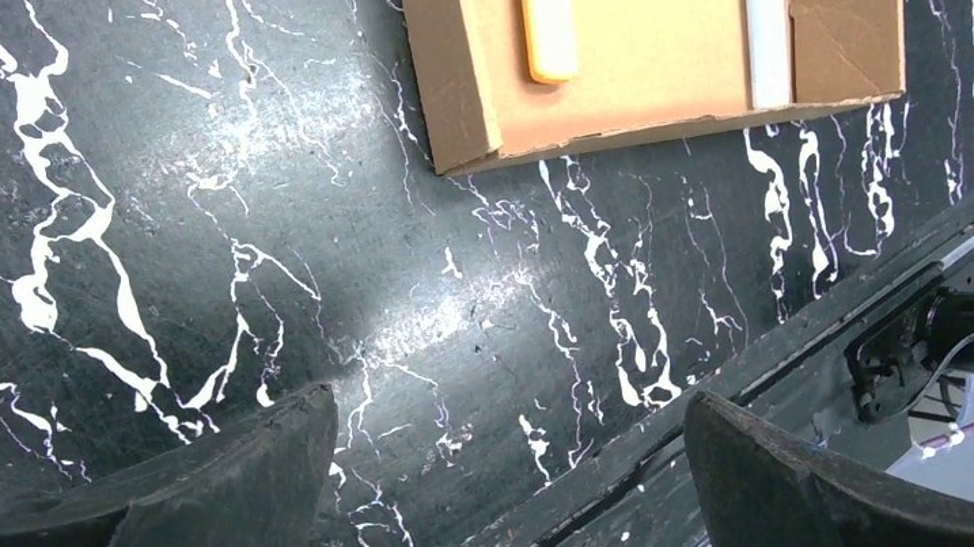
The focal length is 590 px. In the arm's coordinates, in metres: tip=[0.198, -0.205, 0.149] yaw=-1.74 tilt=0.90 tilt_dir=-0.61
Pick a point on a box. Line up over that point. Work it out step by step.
Box: at (632, 80)
Going straight down, the gripper lands at: (373, 347)
Error right in the image ~ 0.140 m
Error up in the image ~ 0.137 m
Image right, in the arm's axes = (cos(yaw), sin(yaw)) = (cos(-1.74), sin(-1.74)) = (-0.168, -0.986)
Image up, in the arm's axes = (-sin(yaw), cos(yaw)) = (0.986, -0.168)
Move = error right * image right + error up * image up = 0.140 * (-0.168, -0.986) + 0.137 * (0.986, -0.168) = (0.112, -0.161) m
New position = tip + move = (0.198, -0.205) + (0.112, -0.161) = (0.310, -0.366) m
Distance to move = sqrt(0.112**2 + (-0.161)**2) = 0.196 m
Already lined up (within 0.02 m)? 0.196 >= 0.02, so no
